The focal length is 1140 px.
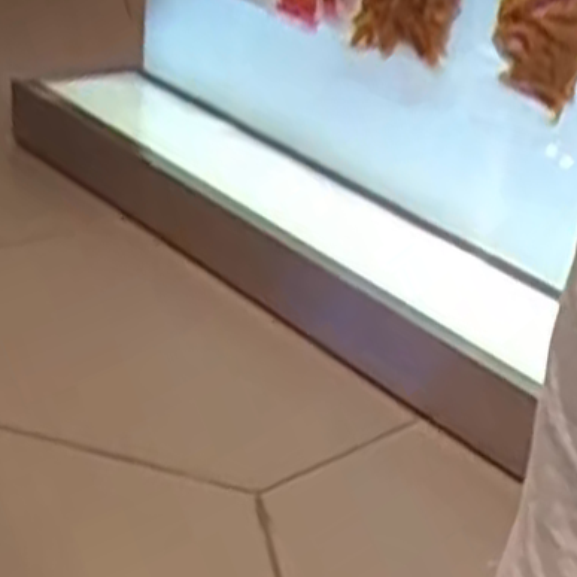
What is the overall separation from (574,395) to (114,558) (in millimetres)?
810

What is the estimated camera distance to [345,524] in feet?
3.561

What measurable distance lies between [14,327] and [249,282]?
28.1cm

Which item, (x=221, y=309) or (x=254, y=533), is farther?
(x=221, y=309)

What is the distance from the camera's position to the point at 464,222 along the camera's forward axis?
46.95 inches

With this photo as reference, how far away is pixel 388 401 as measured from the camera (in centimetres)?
109.4

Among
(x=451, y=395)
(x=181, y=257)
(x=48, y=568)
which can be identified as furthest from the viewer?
(x=181, y=257)

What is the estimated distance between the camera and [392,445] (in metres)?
1.080

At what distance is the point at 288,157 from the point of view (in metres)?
1.564

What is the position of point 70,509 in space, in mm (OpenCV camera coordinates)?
(-197, 201, 1035)

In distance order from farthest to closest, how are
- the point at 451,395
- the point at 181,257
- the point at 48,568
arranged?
1. the point at 181,257
2. the point at 451,395
3. the point at 48,568

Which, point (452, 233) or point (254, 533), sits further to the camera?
point (452, 233)

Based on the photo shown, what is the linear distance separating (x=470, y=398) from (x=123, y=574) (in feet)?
1.261

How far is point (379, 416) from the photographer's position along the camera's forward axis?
106.6 centimetres

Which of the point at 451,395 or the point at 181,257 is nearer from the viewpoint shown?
the point at 451,395

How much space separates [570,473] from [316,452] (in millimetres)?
713

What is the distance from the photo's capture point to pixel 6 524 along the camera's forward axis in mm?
1014

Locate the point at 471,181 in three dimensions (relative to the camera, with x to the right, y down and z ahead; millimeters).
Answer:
(191, -111, 1183)

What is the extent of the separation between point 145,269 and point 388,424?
396mm

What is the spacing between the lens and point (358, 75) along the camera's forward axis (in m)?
1.313

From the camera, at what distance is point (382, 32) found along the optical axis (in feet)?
4.062

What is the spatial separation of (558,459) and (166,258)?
1.047 metres

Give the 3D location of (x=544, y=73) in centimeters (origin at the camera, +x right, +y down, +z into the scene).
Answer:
(24.4, -20.3, 108.0)
